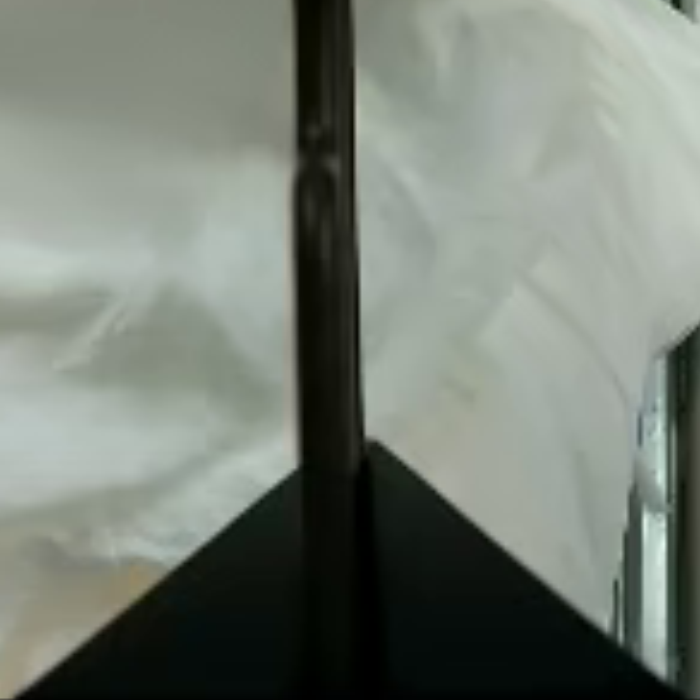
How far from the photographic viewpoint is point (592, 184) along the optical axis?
0.384 m

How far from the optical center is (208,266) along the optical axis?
330 mm

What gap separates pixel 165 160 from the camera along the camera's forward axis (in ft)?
1.143

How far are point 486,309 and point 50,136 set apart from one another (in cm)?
14.2

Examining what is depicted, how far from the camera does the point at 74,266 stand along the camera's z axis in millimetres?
324

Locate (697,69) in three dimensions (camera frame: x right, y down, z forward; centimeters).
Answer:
(13.1, -10.6, 43.3)

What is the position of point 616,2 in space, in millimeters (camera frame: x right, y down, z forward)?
(100, -131, 432)

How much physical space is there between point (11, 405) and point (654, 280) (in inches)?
8.14

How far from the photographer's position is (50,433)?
0.985 ft

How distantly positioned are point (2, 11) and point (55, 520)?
166 millimetres

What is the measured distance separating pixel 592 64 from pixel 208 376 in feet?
0.627

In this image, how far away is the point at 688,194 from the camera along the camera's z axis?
0.399m

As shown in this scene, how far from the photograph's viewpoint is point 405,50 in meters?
0.390

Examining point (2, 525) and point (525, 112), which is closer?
point (2, 525)

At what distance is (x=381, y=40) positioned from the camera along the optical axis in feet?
1.272

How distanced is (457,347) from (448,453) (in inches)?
1.33

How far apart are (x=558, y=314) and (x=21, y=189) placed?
164mm

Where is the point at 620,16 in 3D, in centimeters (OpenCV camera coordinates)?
(10.2, -12.5, 43.1)

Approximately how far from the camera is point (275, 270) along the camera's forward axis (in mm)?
331
